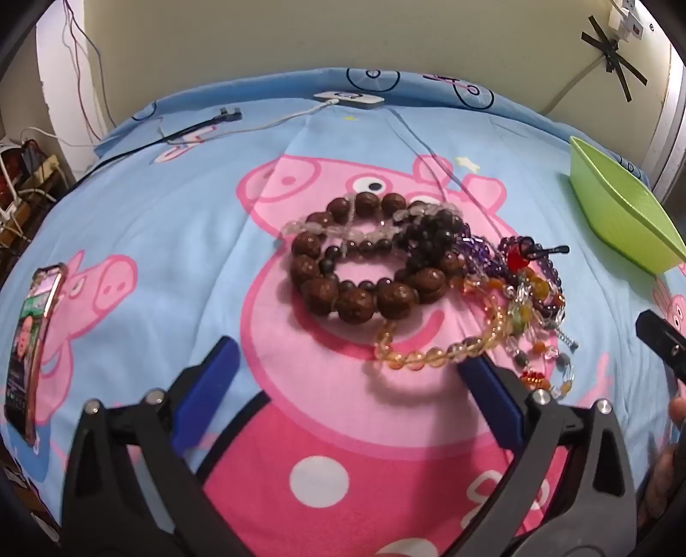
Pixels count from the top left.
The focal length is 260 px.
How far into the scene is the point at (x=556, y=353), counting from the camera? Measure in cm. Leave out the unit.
10.2
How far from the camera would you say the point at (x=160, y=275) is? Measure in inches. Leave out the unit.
5.3
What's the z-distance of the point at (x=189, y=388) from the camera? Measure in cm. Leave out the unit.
6.9
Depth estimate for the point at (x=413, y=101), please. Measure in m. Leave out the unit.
0.328
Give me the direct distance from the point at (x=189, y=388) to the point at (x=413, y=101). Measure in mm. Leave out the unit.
420
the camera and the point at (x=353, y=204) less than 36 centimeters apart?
yes
